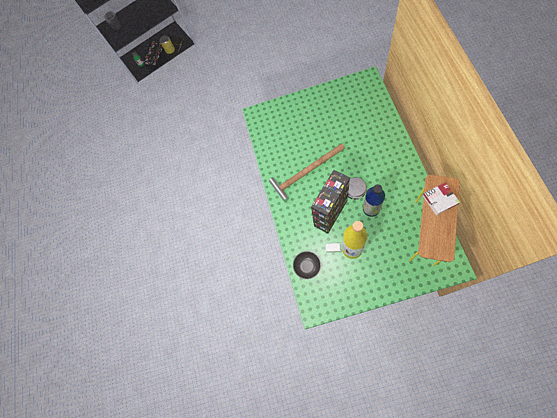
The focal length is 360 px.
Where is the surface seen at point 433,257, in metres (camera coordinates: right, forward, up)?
(0.476, 1.101, -0.149)

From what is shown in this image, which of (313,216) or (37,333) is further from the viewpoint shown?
(37,333)

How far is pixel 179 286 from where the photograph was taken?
208.4 centimetres

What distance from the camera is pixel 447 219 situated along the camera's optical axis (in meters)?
1.133

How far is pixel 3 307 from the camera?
219.5 centimetres

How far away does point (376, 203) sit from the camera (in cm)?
123.5

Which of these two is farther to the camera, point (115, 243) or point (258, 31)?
point (258, 31)

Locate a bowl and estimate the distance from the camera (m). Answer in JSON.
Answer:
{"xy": [306, 265], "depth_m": 1.338}

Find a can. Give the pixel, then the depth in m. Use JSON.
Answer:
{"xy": [356, 188], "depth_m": 1.378}

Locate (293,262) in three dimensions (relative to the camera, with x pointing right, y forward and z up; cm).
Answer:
(5.5, 132.1, -19.9)

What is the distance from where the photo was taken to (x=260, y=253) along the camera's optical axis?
208.2cm

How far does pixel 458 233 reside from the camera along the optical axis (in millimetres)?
1416

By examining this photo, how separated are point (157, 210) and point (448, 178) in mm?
1719

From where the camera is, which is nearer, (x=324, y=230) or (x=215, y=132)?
(x=324, y=230)

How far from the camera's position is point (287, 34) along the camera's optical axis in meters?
2.600

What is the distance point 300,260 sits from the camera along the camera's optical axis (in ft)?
4.408

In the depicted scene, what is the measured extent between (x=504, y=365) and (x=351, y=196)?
3.929ft

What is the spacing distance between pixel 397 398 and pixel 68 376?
1.774m

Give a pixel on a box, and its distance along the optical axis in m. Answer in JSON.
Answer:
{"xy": [441, 198], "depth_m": 1.133}

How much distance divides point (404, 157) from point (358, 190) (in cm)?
24.4
